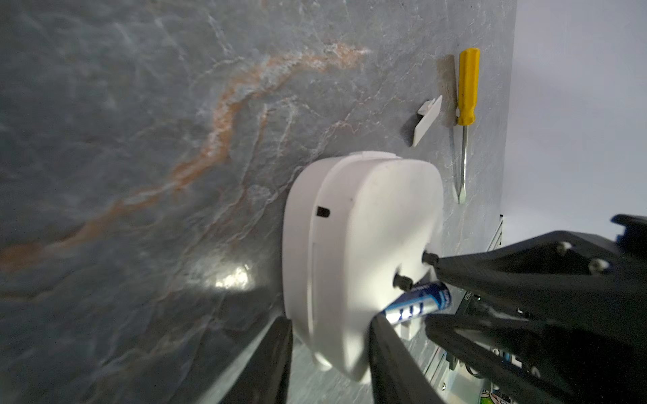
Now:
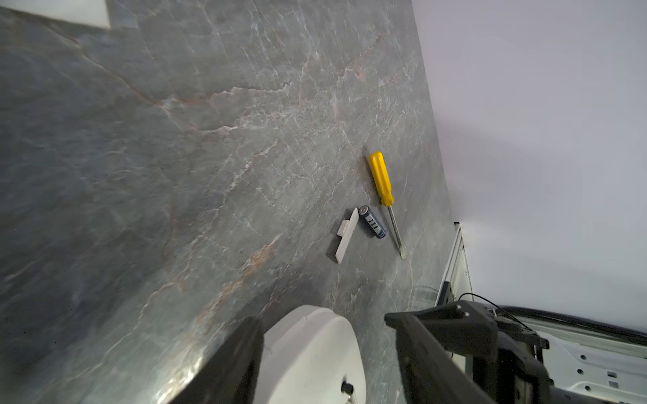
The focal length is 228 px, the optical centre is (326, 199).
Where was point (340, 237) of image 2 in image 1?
[420, 116]
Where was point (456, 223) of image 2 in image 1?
[500, 215]
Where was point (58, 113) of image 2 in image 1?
out of view
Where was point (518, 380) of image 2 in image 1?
moved
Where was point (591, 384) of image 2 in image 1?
out of view
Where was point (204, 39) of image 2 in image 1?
out of view
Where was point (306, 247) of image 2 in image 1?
[389, 96]
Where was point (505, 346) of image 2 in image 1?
moved
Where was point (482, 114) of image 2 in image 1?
[572, 85]
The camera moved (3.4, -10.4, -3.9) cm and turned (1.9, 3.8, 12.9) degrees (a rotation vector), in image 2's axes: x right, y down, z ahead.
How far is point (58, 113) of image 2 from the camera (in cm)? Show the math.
Same point in image 1: out of view, so can't triangulate
Depth by eye ≈ 9.4 cm
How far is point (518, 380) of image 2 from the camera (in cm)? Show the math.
Same point in image 1: it moved, so can't triangulate
Depth by eye ≈ 13.9 cm
